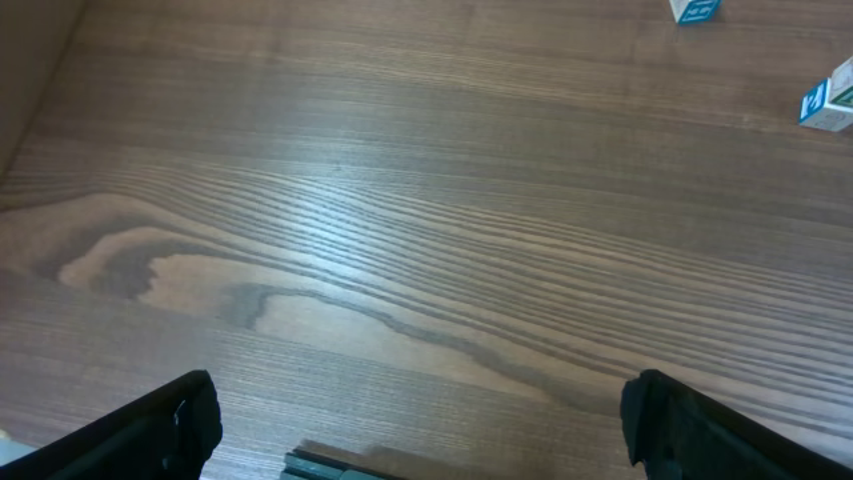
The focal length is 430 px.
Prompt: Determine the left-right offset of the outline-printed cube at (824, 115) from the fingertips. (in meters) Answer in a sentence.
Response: The left/right gap between the gripper fingers and the outline-printed cube at (824, 115) measures 0.329 meters right.

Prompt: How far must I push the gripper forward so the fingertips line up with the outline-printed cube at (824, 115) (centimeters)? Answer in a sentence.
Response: For the fingertips to be even with the outline-printed cube at (824, 115), the arm must advance 29.6 centimeters.

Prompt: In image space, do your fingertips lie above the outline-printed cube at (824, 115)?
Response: No.

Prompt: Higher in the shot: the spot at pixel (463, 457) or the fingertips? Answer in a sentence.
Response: In the shot, the fingertips appear higher than the spot at pixel (463, 457).

